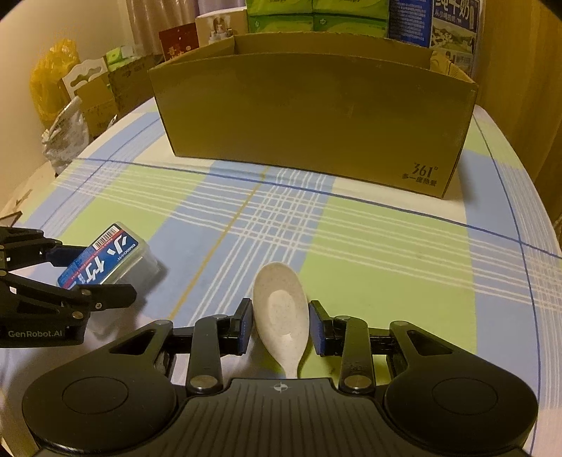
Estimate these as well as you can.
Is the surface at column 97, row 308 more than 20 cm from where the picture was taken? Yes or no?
no
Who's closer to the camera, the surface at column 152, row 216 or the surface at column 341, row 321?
surface at column 341, row 321
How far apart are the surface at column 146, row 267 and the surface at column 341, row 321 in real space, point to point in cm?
15.4
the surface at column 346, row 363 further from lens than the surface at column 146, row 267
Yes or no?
no
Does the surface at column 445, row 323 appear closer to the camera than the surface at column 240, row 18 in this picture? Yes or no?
yes
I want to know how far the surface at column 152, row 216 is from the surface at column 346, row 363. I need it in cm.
23.9
